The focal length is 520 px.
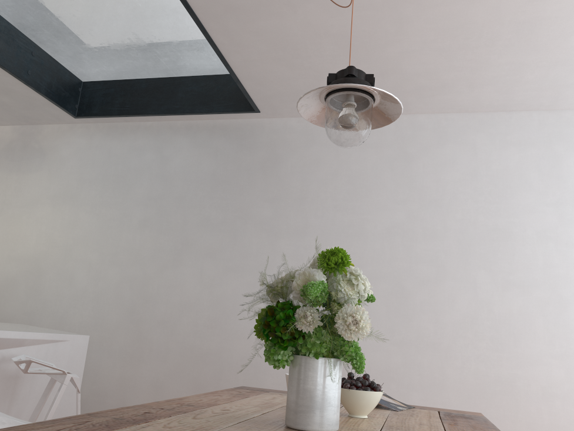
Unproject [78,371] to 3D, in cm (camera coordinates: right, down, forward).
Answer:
(-123, 92, 308)

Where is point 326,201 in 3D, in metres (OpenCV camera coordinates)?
(0.27, -0.09, 3.54)

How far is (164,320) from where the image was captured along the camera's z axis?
3.61 metres

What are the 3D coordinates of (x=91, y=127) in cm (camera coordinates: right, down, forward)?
(-157, -71, 418)

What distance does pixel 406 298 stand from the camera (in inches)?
128

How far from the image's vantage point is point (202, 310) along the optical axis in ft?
11.7

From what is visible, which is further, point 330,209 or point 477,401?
point 330,209

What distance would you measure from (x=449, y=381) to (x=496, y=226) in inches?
38.6

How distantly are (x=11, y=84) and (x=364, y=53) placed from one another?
8.06ft

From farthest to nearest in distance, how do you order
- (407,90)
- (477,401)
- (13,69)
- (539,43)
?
(13,69) > (407,90) > (477,401) > (539,43)

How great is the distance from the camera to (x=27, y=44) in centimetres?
356

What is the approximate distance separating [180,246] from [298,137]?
1146 mm

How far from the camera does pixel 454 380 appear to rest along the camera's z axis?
307cm

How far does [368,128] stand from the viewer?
1784 mm

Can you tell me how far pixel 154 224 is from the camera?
3818 mm

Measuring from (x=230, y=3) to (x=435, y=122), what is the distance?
64.8 inches

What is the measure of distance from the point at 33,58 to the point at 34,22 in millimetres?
313

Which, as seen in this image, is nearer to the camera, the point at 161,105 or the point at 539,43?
the point at 539,43

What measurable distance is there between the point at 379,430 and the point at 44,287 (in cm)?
330

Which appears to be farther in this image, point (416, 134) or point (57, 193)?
point (57, 193)

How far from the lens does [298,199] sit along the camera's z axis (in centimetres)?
360

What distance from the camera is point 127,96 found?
158 inches

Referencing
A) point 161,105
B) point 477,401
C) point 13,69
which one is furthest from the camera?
point 161,105
